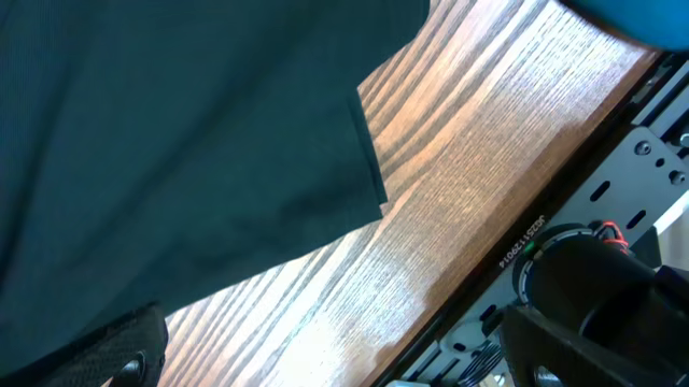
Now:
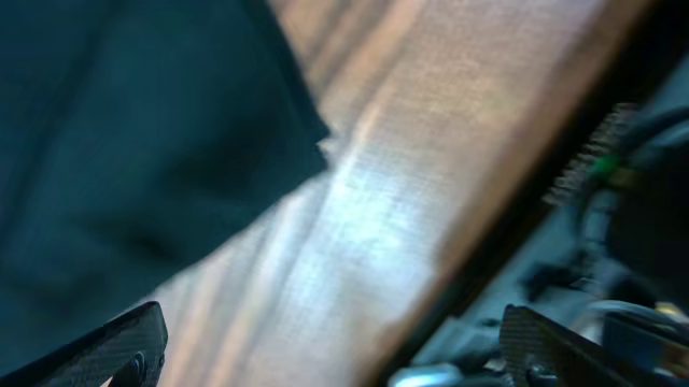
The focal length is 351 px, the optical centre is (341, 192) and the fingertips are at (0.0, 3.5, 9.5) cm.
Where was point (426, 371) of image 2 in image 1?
[411, 383]
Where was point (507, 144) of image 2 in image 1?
[481, 228]
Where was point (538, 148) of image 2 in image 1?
[500, 233]
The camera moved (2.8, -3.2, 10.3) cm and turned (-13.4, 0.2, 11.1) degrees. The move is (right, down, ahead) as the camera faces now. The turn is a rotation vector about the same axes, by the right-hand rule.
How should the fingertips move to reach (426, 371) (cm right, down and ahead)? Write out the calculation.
Same point in image 1: (411, 383)
Lens distortion: small
Without the rotation = (411, 383) rotated by (13.4, -0.2, -11.1) degrees = (429, 273)
Disparity in y = 273 - 371 = -98 px
Pixels from centre = 273 - 192 = 81 px
Depth = (focal length * move down - pixels from centre * move ahead) / disparity = (351 * (-3.2) - 81 * 10.3) / (-98) = (-1123.2 - 834.3) / (-98) = -1957.5 / (-98) = 20.0 cm
Right of the camera: about 4.9 cm
Down from the camera: about 10.4 cm
Offset = (right, down, depth) - fingertips = (4.9, 10.4, 20.0) - (0.0, 3.5, 9.5) = (4.9, 6.9, 10.5) cm
Would the fingertips close on that exact spot? no
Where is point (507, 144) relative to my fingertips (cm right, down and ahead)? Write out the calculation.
Same point in image 1: (481, 228)
Lens distortion: small
Without the rotation = (481, 228) rotated by (13.4, -0.2, -11.1) degrees = (478, 118)
Disparity in x = 478 - 507 = -29 px
Pixels from centre = 478 - 341 = 137 px
Depth = (focal length * move right - pixels from centre * move ahead) / disparity = (351 * 2.8 - 137 * 10.3) / (-29) = (982.8 - 1411.1) / (-29) = -428.3 / (-29) = 14.8 cm
Right of the camera = (x - centre x) * depth / focal length = (507 - 341) * 14.8 / 351 = 7.0 cm
Down from the camera = (y - centre y) * depth / focal length = (144 - 192) * 14.8 / 351 = -2.0 cm
Offset = (right, down, depth) - fingertips = (7.0, -2.0, 14.8) - (0.0, 3.5, 9.5) = (7.0, -5.5, 5.3) cm
Would the fingertips close on that exact spot? no
